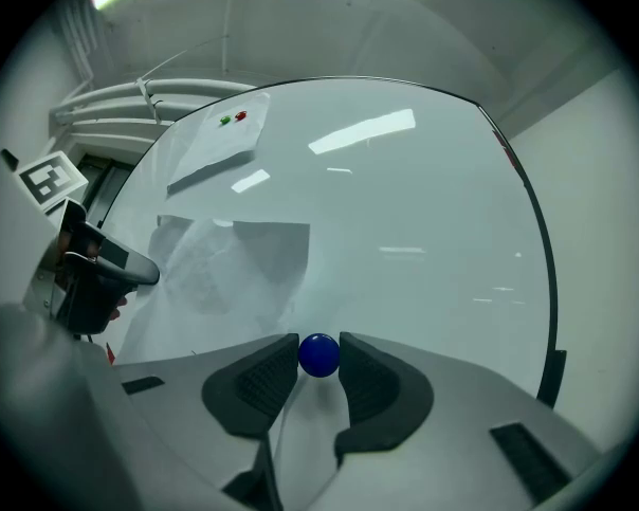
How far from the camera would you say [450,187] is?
5.76 inches

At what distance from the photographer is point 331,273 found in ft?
0.437

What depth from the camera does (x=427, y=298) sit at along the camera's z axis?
11.6 cm

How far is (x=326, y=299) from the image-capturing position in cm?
12.7

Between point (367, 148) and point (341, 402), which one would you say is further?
point (367, 148)

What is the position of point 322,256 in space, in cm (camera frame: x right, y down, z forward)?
(0.2, 0.1, 14.0)

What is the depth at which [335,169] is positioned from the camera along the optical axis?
0.173 m

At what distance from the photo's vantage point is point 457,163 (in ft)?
0.515

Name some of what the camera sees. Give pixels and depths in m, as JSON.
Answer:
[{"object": "blue magnet", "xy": [320, 356], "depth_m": 0.097}]

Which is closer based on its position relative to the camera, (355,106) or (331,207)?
(331,207)

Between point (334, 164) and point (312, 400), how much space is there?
0.239 meters

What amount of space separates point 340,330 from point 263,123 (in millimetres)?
355

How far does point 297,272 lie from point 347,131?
0.215 m

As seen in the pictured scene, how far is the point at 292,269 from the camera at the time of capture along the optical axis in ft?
0.454

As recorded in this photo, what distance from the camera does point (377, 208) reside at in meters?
0.149

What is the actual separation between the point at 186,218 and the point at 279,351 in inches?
8.96

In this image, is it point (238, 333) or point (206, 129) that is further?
point (206, 129)

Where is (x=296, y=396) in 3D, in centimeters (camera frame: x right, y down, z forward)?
(-1.9, 11.4, 10.5)
